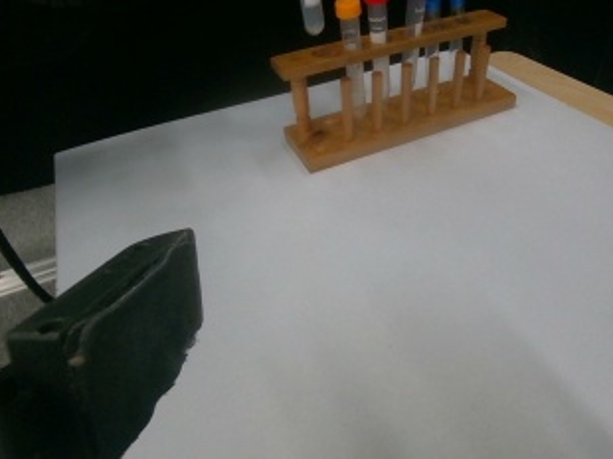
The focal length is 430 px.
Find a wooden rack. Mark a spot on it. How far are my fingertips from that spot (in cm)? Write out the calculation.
Where the fingertips would meet: pixel (398, 254), depth ≈ 11.2 cm
Wooden rack: pixel (335, 137), depth ≈ 40.6 cm
Forward = object depth - fingertip depth = 40.6 - 11.2 = 29.4 cm
Right of the fingertips ≈ -3.6 cm
Down from the fingertips ≈ -8.9 cm
Distance = √(forward² + right² + down²) = √(29.4² + (-3.6)² + (-8.9)²) = 30.9 cm
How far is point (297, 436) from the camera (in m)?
0.218
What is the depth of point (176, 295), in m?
0.078
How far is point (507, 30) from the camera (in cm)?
144.7
